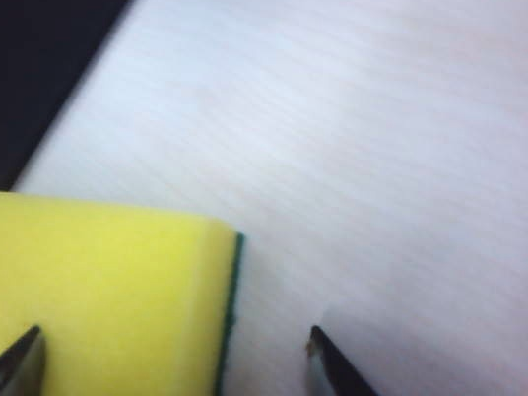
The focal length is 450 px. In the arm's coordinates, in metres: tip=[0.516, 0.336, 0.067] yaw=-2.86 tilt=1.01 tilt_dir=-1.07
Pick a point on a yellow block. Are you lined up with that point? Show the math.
Yellow block: pixel (124, 287)
Spot straight below the gripper: (176, 332)
Offset right in the image ~ -0.004 m
Offset up in the image ~ 0.007 m
Image right, in the arm's axes = (cos(yaw), sin(yaw)) = (cos(-2.86), sin(-2.86)) = (-0.961, -0.278)
Image up, in the arm's axes = (-sin(yaw), cos(yaw)) = (0.278, -0.961)
Move = offset right * image right + offset up * image up = -0.004 * (-0.961, -0.278) + 0.007 * (0.278, -0.961) = (0.006, -0.006) m
New position = tip + move = (0.516, 0.336) + (0.006, -0.006) = (0.522, 0.330) m
Length of the move = sqrt(0.006**2 + (-0.006)**2) = 0.008 m
Lined up (within 0.02 m)? 0.008 < 0.02, so yes
